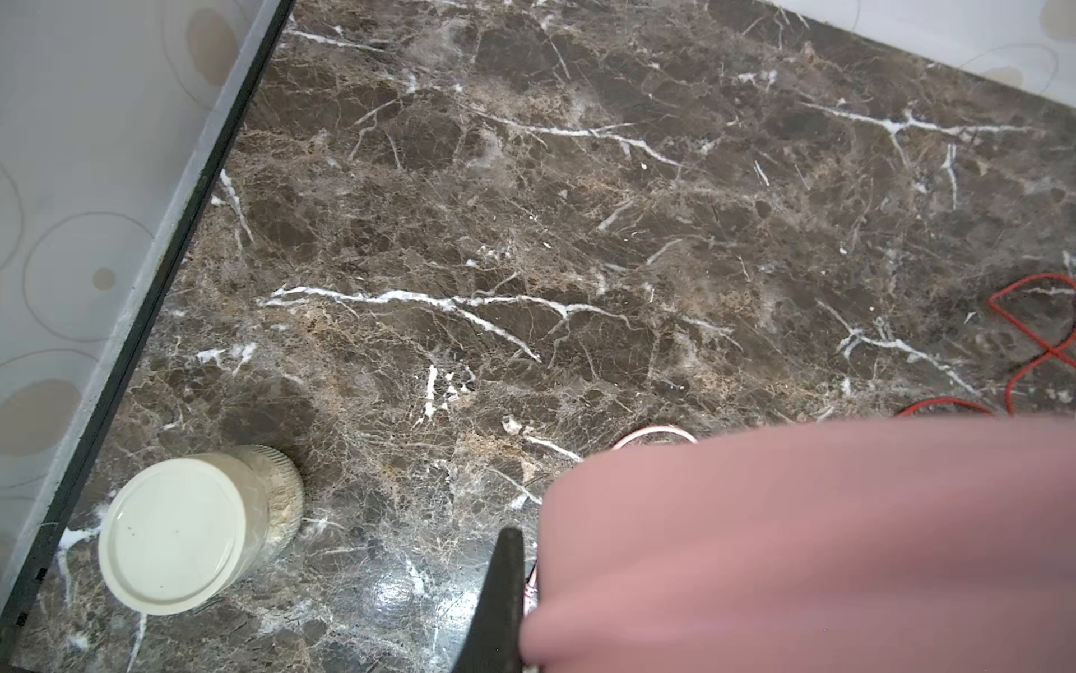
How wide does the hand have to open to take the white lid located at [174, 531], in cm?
Around 7.8 cm, I'd say.

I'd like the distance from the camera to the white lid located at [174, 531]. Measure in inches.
Close to 8.4 in.

